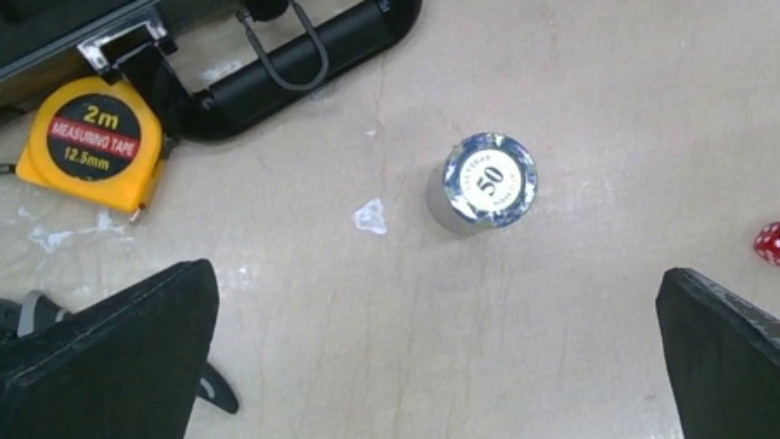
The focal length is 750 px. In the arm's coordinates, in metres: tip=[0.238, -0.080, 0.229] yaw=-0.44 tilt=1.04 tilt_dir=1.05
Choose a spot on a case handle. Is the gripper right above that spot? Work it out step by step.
Case handle: pixel (206, 116)
Going straight down, the gripper lands at: (392, 291)
Gap right in the picture ≈ -0.088 m
Gap up in the picture ≈ 0.077 m
Picture right, in the arm's axes = (cos(yaw), sin(yaw)) = (cos(-0.44), sin(-0.44)) = (0.905, -0.426)
Picture up, in the arm's axes = (-sin(yaw), cos(yaw)) = (0.426, 0.905)
Move = gap right × picture right + gap up × picture up = -0.088 × (0.905, -0.426) + 0.077 × (0.426, 0.905) = (-0.047, 0.107) m
Target = tip + move = (0.238, -0.080) + (-0.047, 0.107) = (0.191, 0.027) m
Length of the move = √((-0.047)² + 0.107²) = 0.117 m
Lined up (within 0.02 m)? 0.117 ≥ 0.02, so no
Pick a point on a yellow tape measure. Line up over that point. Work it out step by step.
Yellow tape measure: pixel (94, 156)
Going straight down, the gripper lands at: (392, 291)
Gap right in the picture ≈ -0.135 m
Gap up in the picture ≈ 0.057 m
Picture right, in the arm's axes = (cos(yaw), sin(yaw)) = (cos(-0.44), sin(-0.44)) = (0.905, -0.426)
Picture up, in the arm's axes = (-sin(yaw), cos(yaw)) = (0.426, 0.905)
Move = gap right × picture right + gap up × picture up = -0.135 × (0.905, -0.426) + 0.057 × (0.426, 0.905) = (-0.098, 0.109) m
Target = tip + move = (0.238, -0.080) + (-0.098, 0.109) = (0.140, 0.029) m
Length of the move = √((-0.098)² + 0.109²) = 0.147 m
Lined up to begin with (within 0.02 m)? 0.147 ≥ 0.02, so no
